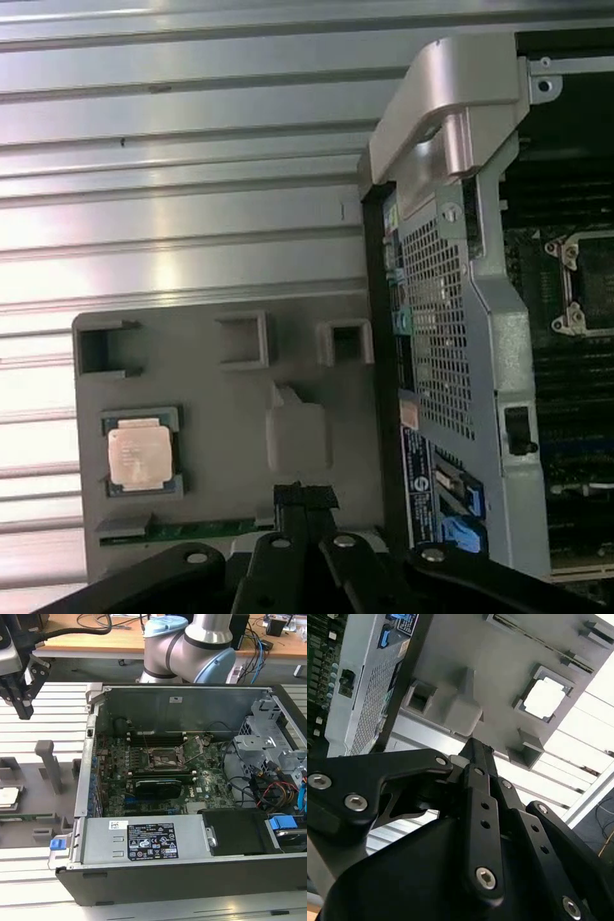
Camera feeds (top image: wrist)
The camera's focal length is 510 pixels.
nearest to cam (pixel (571,296)|pixel (510,572)): pixel (510,572)
pixel (509,74) range from camera: 21.9 centimetres
depth at the cpu at (142,454): 33.9 centimetres
nearer of pixel (162,113) and pixel (418,195): pixel (418,195)
line length pixel (571,296) to the cpu at (142,454): 32.3 centimetres
